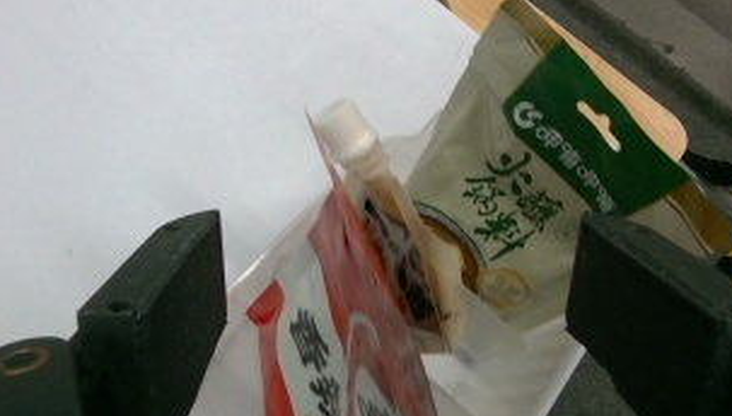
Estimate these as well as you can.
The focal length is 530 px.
Operator: Point to the spouted pouch, then give the depth in centimeters.
Robot: x=390, y=247, 23.2 cm
Operator: camera to the green header distance pls
Answer in centimeters. Reply in plain English.
Robot: It's roughly 22.8 cm from the lens.
